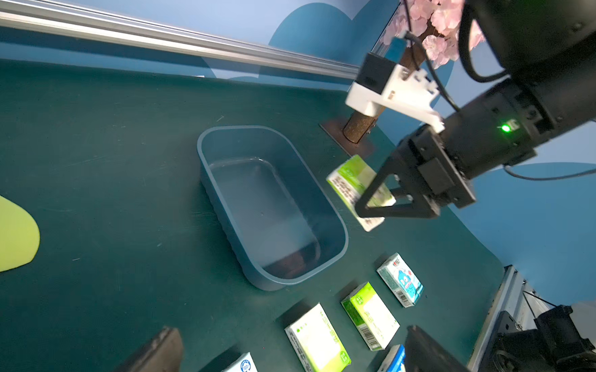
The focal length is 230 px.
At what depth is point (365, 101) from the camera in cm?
21.0

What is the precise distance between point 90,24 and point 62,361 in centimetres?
39.5

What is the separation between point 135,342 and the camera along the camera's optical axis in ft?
0.677

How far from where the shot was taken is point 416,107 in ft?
0.653

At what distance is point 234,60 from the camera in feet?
1.549

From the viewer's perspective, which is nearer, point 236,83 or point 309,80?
point 236,83

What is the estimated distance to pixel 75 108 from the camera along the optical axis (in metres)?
0.321

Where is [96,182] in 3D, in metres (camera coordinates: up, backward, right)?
(0.004, -0.275, -0.250)

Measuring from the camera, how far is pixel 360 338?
1.018ft

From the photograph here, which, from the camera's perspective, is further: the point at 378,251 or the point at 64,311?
the point at 378,251

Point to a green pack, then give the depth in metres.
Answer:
(354, 182), 0.234 metres

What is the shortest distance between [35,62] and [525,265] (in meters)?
1.060

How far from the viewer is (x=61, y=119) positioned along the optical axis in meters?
0.303

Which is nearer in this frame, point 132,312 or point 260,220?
point 132,312

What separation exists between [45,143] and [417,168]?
1.375ft

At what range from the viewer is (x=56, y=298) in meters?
0.200

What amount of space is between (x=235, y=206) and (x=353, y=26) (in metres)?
0.576

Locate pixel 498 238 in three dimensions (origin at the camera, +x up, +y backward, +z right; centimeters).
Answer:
(-13.2, -60.7, 53.2)
